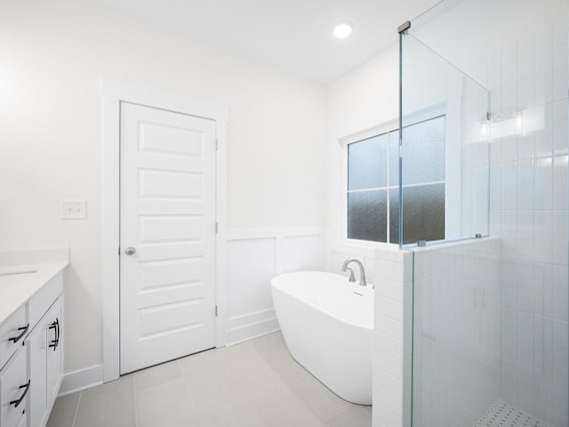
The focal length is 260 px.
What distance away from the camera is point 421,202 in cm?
116

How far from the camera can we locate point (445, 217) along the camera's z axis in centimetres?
128

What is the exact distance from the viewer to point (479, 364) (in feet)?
4.04

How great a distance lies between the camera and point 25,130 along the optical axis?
5.55 ft

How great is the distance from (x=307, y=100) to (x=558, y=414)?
295cm

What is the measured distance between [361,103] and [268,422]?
8.60ft

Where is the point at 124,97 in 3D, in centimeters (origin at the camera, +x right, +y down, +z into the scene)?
(-114, -83, 193)

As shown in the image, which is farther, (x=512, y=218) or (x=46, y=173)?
(x=46, y=173)

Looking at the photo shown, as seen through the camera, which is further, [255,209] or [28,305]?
[255,209]

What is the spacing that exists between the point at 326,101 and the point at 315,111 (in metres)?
0.22

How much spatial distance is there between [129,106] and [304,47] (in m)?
1.52

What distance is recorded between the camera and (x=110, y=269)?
189cm

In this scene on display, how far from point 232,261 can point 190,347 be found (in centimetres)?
76

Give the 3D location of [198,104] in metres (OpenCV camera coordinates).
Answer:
(-0.70, -0.90, 2.20)

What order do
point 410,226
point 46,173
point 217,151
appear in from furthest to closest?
point 217,151 → point 46,173 → point 410,226

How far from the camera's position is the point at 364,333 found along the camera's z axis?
1.43 metres

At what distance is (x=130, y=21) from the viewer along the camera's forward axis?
1.98 metres

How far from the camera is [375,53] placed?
2331 millimetres

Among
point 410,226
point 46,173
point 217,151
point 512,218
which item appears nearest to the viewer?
point 410,226

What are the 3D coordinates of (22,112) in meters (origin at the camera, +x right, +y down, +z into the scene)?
(-1.60, -0.62, 1.69)

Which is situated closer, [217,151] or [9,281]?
[9,281]

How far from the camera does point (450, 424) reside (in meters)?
1.12

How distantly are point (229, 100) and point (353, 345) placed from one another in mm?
2175
